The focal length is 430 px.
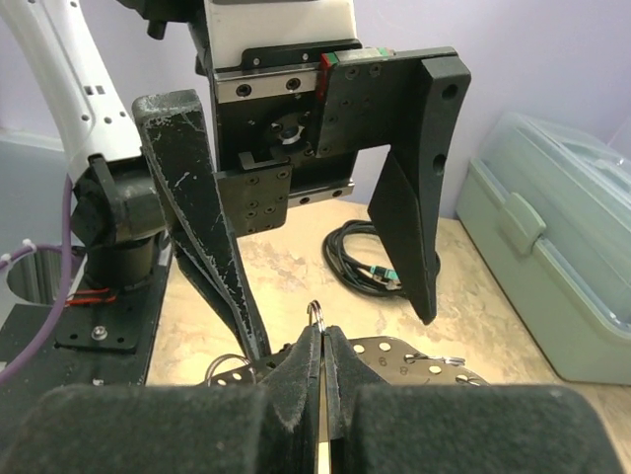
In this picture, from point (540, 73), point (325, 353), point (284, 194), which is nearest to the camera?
point (325, 353)

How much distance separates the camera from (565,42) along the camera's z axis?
26.29 inches

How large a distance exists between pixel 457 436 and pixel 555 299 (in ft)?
1.947

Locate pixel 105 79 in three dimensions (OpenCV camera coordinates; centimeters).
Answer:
(-19.0, -14.2, 39.4)

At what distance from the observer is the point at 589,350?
487 mm

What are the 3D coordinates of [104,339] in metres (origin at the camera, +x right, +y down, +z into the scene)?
(-0.198, 0.096, 0.405)

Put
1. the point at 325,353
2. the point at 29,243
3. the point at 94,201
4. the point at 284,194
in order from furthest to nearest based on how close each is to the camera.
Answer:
the point at 29,243, the point at 94,201, the point at 284,194, the point at 325,353

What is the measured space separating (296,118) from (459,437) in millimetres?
164

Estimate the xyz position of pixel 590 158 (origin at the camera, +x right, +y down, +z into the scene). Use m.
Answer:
(0.417, -0.119, 0.633)

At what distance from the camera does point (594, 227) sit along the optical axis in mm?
512

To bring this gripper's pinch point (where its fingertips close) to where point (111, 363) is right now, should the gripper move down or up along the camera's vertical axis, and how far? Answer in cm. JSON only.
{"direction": "down", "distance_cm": 8.8}

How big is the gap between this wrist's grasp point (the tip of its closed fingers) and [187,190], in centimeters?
6.7

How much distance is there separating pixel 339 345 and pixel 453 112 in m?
0.117

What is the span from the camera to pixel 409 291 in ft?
0.709

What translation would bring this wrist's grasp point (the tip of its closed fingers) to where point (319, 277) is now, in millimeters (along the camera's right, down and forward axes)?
(3, 27, 425)

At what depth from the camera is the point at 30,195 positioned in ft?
1.784

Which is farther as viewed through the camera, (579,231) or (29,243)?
(579,231)

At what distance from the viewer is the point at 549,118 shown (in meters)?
0.745

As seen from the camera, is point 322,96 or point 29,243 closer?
point 322,96

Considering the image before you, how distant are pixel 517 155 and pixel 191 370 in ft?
1.893

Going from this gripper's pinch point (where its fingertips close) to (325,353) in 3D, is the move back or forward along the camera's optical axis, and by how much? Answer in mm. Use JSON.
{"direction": "back", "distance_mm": 37}

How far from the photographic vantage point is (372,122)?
7.50 inches

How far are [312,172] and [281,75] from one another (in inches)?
2.81

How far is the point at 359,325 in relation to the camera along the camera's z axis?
1.705 feet

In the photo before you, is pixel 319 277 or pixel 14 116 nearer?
pixel 319 277

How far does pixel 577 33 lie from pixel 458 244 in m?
0.381

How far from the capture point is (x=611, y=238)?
1.592 ft
